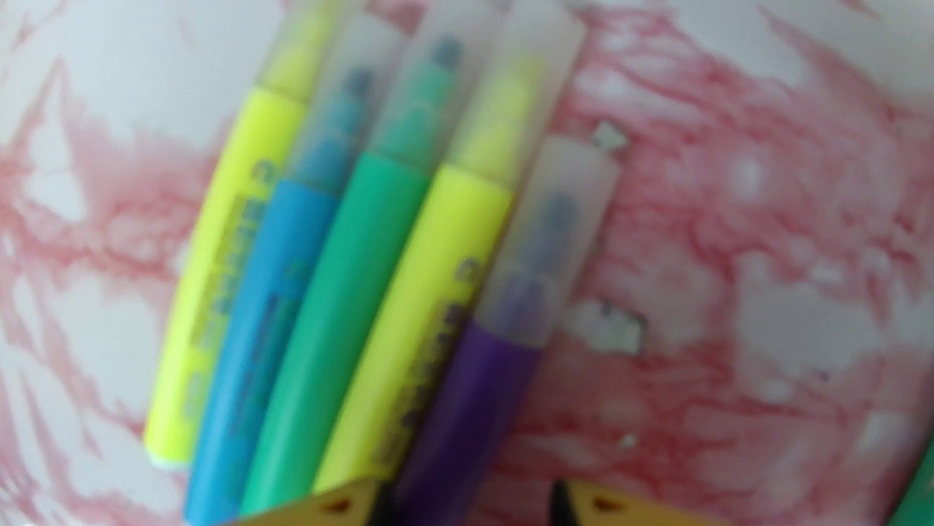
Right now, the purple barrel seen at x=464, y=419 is 1.9 cm from the gripper tips.
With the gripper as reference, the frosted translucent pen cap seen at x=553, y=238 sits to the right.
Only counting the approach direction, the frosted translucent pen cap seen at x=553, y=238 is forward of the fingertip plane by 2.4 cm.
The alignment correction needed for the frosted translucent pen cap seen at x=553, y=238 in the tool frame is 1.2 cm to the right and 4.5 cm up.
